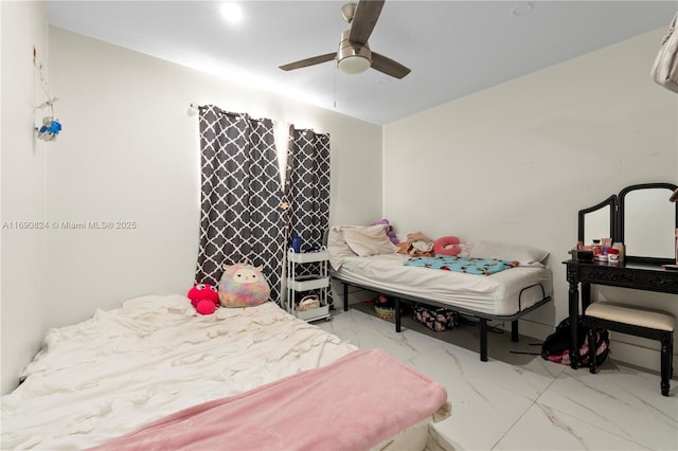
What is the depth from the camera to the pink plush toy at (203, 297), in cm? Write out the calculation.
Edges: (187, 297), (219, 297)
True size across the line of sight: about 27.7 cm
Size in the image = 219 - 187 = 32 px
Focal length: about 290 px
Depth = focal length * true size / size in the image = 290 * 27.7 / 32 = 251.0 cm
